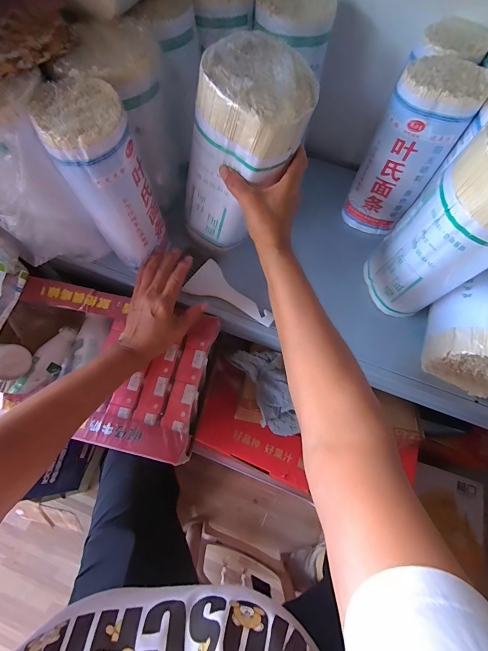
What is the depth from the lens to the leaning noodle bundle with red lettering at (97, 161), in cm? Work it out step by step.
Edges: (45, 81), (138, 267)
Physical span across the line of sight ≈ 25.7 cm
Span in pixels = √((138 - 45)² + (267 - 81)²) = 208 px
Focal length ≈ 310 px
Distance from the camera = focal length · physical span / span in pixels = 310 · 25.7 / 208 = 38.3 cm
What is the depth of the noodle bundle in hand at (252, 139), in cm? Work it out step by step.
Edges: (254, 30), (229, 247)
Physical span across the line of sight ≈ 28.0 cm
Span in pixels = √((254 - 229)² + (247 - 30)²) = 218 px
Distance from the camera = focal length · physical span / span in pixels = 310 · 28.0 / 218 = 39.8 cm
